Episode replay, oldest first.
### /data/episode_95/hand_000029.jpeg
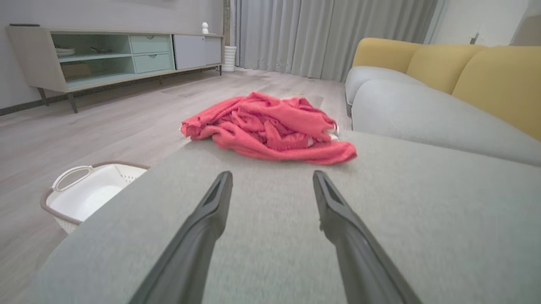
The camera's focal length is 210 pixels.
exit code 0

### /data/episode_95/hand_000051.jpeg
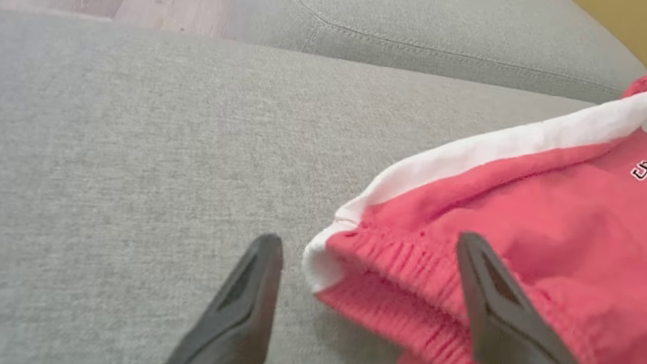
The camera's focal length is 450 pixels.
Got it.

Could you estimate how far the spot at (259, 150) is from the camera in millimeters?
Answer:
192 mm
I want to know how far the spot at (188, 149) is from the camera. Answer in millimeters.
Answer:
184 mm
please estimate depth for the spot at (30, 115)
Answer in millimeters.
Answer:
181 mm
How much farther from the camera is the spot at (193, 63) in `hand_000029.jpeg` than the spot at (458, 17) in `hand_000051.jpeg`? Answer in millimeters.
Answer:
1780 mm
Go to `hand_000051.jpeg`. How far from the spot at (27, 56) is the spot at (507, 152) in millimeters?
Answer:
218 mm
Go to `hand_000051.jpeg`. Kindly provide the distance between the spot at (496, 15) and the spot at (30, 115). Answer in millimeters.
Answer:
513 mm
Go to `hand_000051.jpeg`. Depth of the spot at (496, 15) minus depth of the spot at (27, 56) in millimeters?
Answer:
325 mm
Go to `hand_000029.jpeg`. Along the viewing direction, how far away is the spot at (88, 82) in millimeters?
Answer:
1366 mm
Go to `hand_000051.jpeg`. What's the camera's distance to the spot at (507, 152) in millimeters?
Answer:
190 mm
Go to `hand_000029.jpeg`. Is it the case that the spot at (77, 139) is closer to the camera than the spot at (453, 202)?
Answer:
no
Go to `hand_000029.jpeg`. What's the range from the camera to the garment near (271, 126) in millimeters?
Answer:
299 mm
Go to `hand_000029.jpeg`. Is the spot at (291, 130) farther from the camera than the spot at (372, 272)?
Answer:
yes
